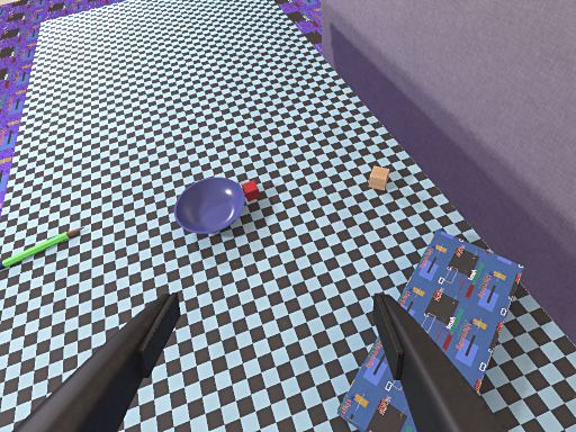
Q1. how far away is the box located at (455, 316) from the bowl located at (209, 205)
A1. 0.354 m

Q2. Now find how far the cube located at (251, 190) is from the pencil located at (37, 249).
A2. 0.320 m

Q3. I'd like the distance from the camera to the spot at (480, 375).
A3. 0.322 m

Q4. Range to the box located at (455, 316)?
A4. 0.357 m

Q5. Could you figure out which of the spot at (574, 287) and the bowl located at (209, 205) is farther away?
A5. the spot at (574, 287)

Q6. Camera-to-pencil located at (37, 249) range?
A6. 0.495 m

